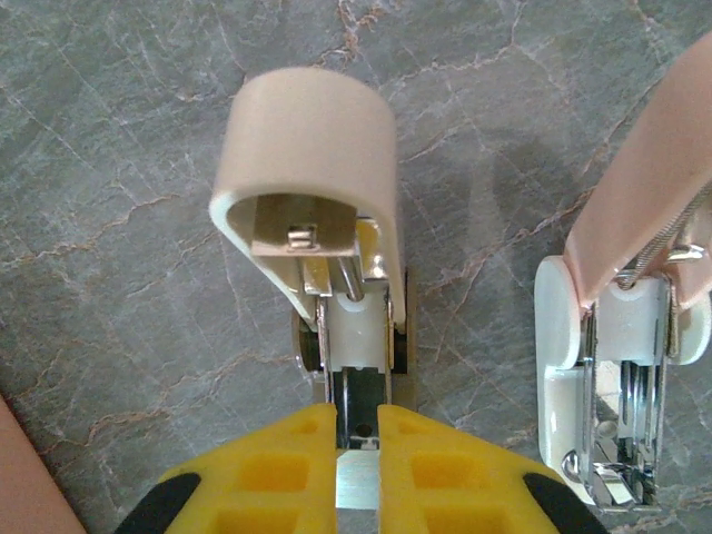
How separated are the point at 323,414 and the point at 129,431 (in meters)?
0.083

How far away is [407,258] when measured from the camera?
11.5 centimetres

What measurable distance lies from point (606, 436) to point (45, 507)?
159 millimetres

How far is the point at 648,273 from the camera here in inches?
3.54

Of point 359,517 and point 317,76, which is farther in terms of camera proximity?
point 359,517

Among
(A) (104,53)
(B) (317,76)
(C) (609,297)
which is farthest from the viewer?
(A) (104,53)

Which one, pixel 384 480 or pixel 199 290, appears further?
pixel 199 290

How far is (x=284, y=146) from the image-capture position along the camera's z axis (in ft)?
0.157

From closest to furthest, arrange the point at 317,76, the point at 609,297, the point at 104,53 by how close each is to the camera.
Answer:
the point at 317,76, the point at 609,297, the point at 104,53

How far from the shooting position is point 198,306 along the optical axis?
0.408 feet

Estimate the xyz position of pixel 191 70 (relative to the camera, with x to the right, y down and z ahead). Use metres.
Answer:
(-0.045, -0.051, 0.115)

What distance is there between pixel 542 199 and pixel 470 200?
0.018 metres

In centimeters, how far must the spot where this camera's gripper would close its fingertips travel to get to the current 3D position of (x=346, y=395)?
0.9

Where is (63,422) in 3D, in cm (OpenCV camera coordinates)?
(-9.3, 5.0, 13.5)

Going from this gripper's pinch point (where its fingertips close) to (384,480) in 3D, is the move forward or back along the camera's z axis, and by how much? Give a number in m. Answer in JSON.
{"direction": "back", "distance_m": 0.030}

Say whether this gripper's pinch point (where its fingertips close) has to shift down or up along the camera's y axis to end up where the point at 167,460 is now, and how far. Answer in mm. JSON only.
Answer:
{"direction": "down", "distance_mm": 25}

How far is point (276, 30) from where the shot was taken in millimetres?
111

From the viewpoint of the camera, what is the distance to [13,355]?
13.4cm

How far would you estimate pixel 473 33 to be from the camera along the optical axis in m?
0.106

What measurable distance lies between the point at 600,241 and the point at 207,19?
4.26 inches

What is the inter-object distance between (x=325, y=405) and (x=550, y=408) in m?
0.059

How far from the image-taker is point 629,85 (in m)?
0.104

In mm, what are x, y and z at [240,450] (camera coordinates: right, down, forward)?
(-20, 31, 71)

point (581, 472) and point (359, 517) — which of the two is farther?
point (359, 517)

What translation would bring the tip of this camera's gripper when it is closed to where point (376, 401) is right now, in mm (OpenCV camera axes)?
(3, -3, 8)

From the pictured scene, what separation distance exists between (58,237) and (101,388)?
0.155 feet

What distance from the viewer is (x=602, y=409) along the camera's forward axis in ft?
0.353
